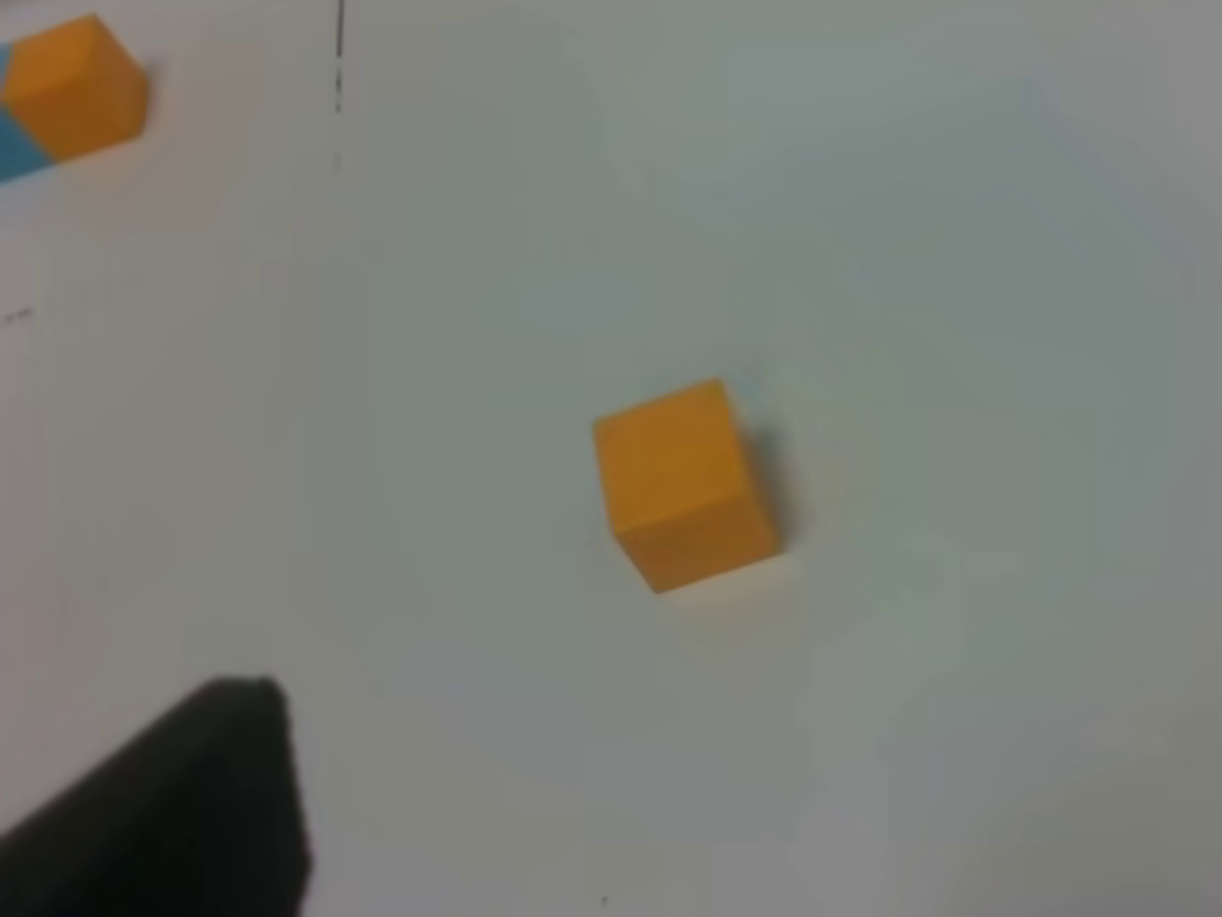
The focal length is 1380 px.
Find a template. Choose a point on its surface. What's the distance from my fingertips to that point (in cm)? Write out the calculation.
Where the fingertips would meet: pixel (761, 718), depth ≈ 12.0 cm
Template: pixel (76, 87), depth ≈ 57.4 cm
Forward = object depth − fingertip depth = 57.4 − 12.0 = 45.4 cm
Right of the fingertips ≈ -27.2 cm
Down from the fingertips ≈ -14.7 cm
Total distance = √(forward² + right² + down²) = √(45.4² + (-27.2)² + (-14.7)²) = 54.9 cm
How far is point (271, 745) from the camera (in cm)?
11.4
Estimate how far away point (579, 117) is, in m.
0.553
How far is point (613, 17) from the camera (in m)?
0.589
